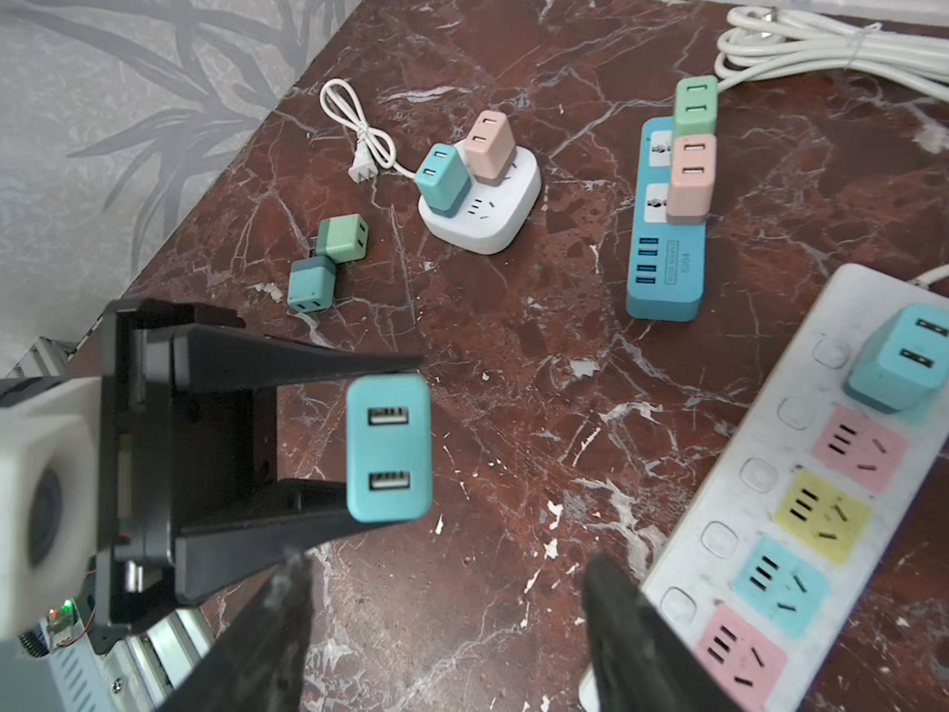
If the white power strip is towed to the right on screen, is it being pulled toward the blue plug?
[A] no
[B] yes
B

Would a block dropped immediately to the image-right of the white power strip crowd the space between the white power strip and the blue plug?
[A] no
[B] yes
B

